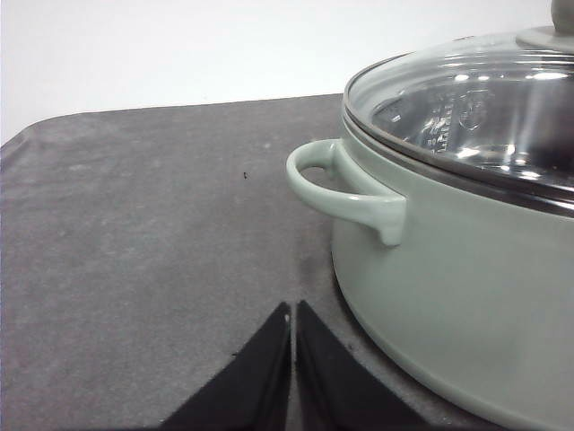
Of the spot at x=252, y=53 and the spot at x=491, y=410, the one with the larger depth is the spot at x=252, y=53.
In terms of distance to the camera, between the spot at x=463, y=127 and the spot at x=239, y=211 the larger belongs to the spot at x=239, y=211.
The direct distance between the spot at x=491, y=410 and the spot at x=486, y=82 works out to twenty-three centimetres.
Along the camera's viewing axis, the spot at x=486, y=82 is thirty-one centimetres out.
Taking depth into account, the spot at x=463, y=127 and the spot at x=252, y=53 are forty-five centimetres apart.
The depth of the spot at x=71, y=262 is thirty-five centimetres.
